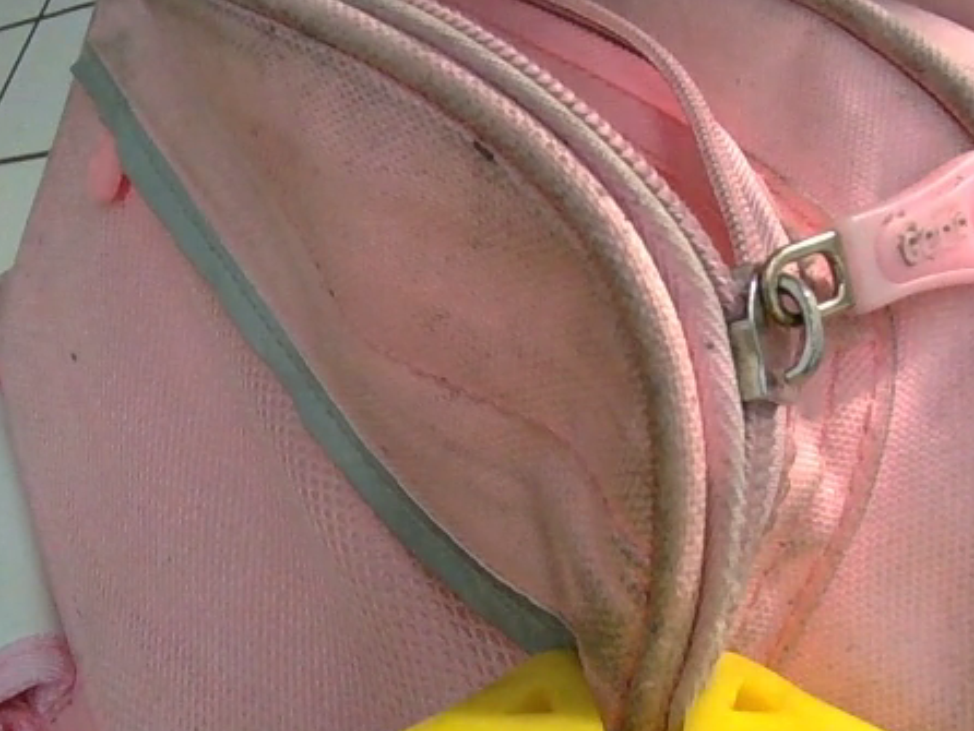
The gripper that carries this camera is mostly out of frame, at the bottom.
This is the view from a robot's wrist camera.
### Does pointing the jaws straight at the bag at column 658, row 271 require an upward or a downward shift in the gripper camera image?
up

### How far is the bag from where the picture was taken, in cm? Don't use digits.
eight centimetres

